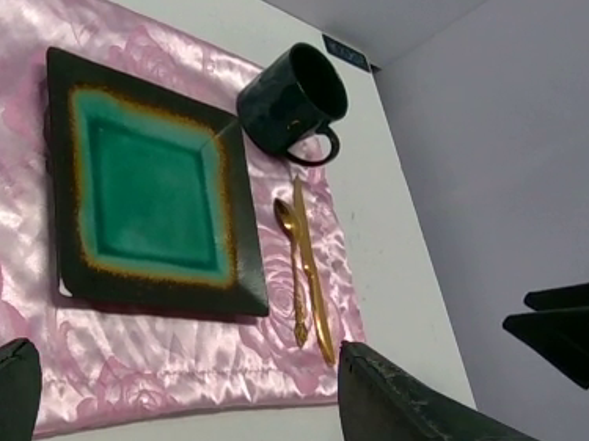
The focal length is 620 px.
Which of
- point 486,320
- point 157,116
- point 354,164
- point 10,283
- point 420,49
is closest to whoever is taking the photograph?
point 10,283

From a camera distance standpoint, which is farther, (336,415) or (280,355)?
(336,415)

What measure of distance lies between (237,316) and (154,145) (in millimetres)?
168

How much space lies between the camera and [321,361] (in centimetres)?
60.8

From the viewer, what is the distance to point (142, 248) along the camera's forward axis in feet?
1.59

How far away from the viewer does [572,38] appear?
0.87 metres

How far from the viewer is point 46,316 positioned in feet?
1.32

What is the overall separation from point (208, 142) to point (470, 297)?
0.49m

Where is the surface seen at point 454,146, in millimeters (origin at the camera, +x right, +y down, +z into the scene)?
(229, -104, 951)

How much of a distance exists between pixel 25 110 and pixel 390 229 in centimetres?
50.6

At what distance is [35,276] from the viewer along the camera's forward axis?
1.342ft

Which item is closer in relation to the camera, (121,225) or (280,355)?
(121,225)

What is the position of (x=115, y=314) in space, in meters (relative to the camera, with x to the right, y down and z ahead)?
(-0.133, 0.070, 0.444)

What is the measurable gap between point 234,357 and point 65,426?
174 millimetres

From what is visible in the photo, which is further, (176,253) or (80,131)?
(176,253)

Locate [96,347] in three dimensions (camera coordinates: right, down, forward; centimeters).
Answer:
(-14.1, 9.0, 42.0)

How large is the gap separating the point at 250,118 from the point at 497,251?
1.403 feet

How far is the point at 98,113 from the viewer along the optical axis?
0.50 metres

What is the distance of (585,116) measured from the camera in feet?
2.78

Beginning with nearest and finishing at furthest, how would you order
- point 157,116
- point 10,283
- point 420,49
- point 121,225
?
point 10,283
point 121,225
point 157,116
point 420,49

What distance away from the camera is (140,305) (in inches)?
18.14

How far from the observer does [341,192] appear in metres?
0.78

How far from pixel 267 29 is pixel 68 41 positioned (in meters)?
0.33
